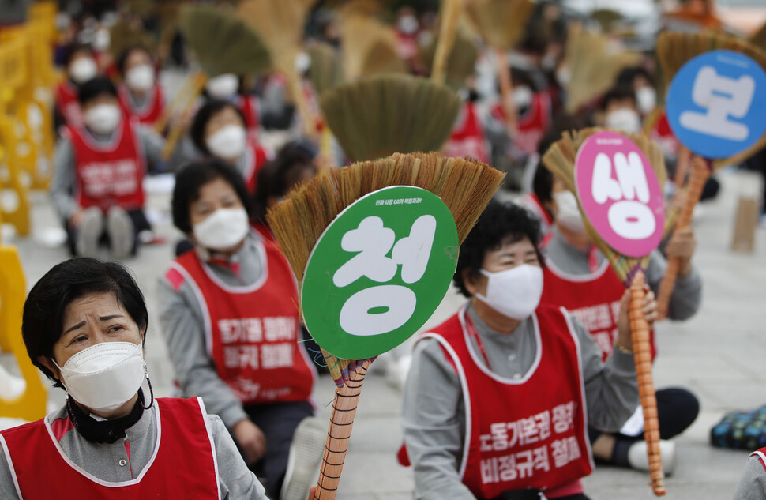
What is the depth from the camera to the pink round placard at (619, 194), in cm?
245.9
